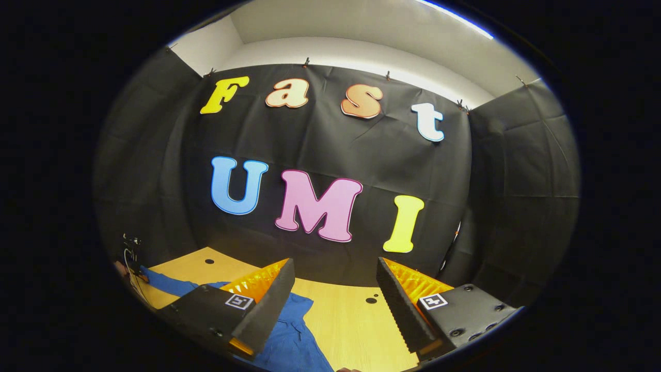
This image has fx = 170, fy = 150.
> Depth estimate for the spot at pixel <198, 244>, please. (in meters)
0.709
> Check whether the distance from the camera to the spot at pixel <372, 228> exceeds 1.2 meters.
no
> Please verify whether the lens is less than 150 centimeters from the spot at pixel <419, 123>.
yes
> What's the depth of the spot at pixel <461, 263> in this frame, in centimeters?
62.0
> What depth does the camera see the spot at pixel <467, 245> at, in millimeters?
638
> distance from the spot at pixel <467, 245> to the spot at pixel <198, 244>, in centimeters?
157.9
